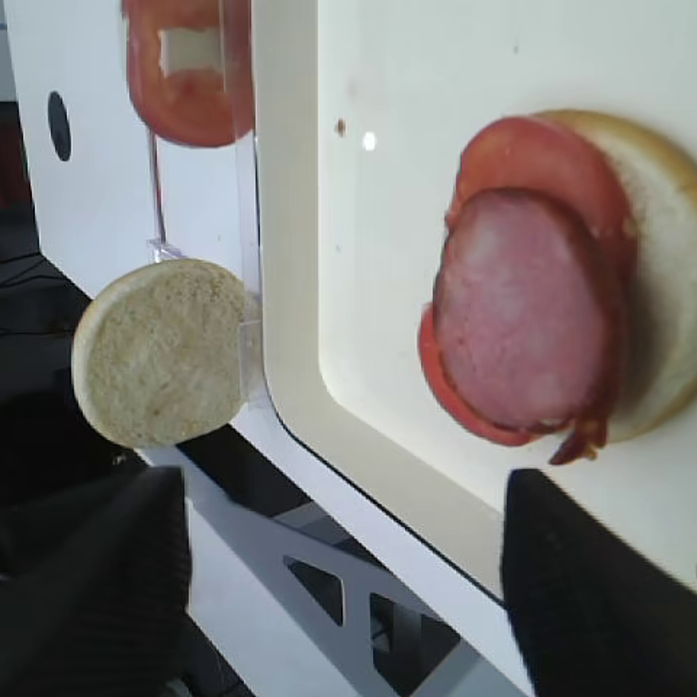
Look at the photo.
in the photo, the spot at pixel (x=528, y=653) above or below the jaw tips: below
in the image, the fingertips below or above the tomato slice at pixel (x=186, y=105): below
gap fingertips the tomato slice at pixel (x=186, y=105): 0.217 meters
